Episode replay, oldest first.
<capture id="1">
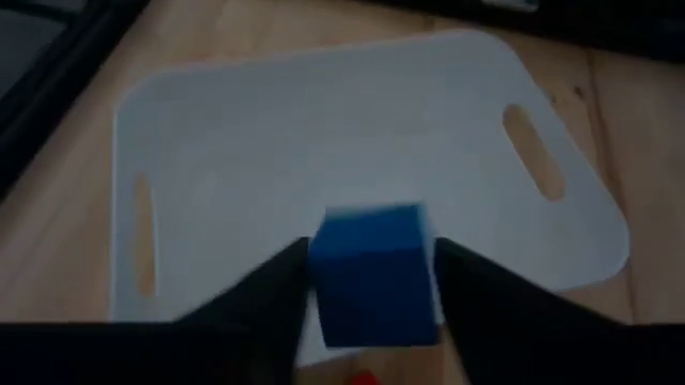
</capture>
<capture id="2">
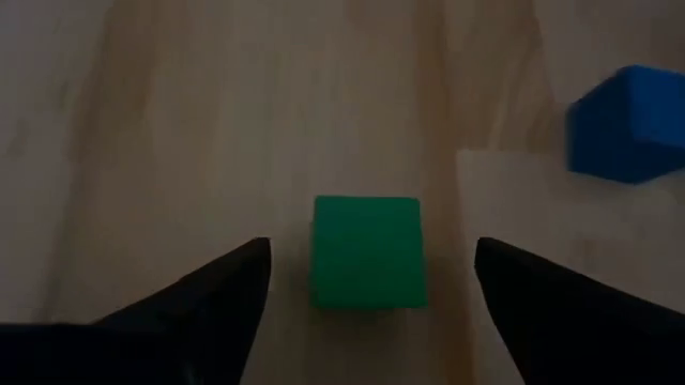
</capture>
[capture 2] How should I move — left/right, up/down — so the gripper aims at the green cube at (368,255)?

Left 0.4 centimeters / up 0.9 centimeters.

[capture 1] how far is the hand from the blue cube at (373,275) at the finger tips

2.0 centimeters.

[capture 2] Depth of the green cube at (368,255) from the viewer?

9.2 centimeters.

